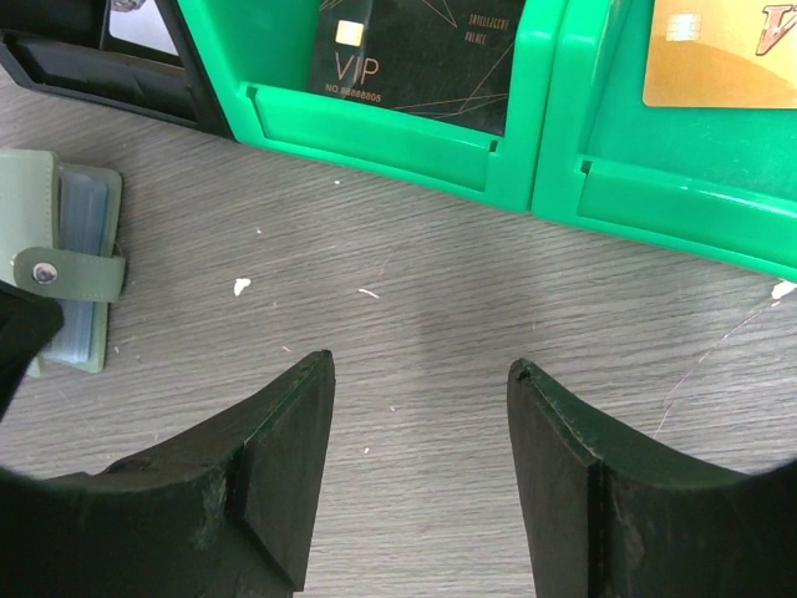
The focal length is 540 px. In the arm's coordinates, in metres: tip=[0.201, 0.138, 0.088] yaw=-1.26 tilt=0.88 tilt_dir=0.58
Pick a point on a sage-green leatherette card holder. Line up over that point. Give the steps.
Sage-green leatherette card holder: pixel (26, 181)
Where the gripper would land: (479, 343)
Error right in the picture ≈ -0.208 m
Error up in the picture ≈ 0.073 m
Picture right, in the arm's axes = (cos(yaw), sin(yaw)) = (cos(-1.26), sin(-1.26)) = (0.306, -0.952)
Picture up, in the arm's axes = (-sin(yaw), cos(yaw)) = (0.952, 0.306)
Move = error right × picture right + error up × picture up = -0.208 × (0.306, -0.952) + 0.073 × (0.952, 0.306) = (0.006, 0.220) m
Goal = tip + move = (0.201, 0.138) + (0.006, 0.220) = (0.207, 0.358) m
Length of the move = √(0.006² + 0.220²) = 0.220 m
Already lined up (within 0.02 m)? 0.220 ≥ 0.02, so no
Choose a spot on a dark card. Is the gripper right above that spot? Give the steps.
Dark card: pixel (411, 56)
Where the gripper would land: (479, 343)
Error right in the picture ≈ -0.023 m
Error up in the picture ≈ 0.112 m
Picture right, in the arm's axes = (cos(yaw), sin(yaw)) = (cos(-1.26), sin(-1.26)) = (0.306, -0.952)
Picture up, in the arm's axes = (-sin(yaw), cos(yaw)) = (0.952, 0.306)
Move = error right × picture right + error up × picture up = -0.023 × (0.306, -0.952) + 0.112 × (0.952, 0.306) = (0.100, 0.056) m
Goal = tip + move = (0.201, 0.138) + (0.100, 0.056) = (0.301, 0.194) m
Length of the move = √(0.100² + 0.056²) = 0.115 m
Lined up (within 0.02 m)? 0.115 ≥ 0.02, so no
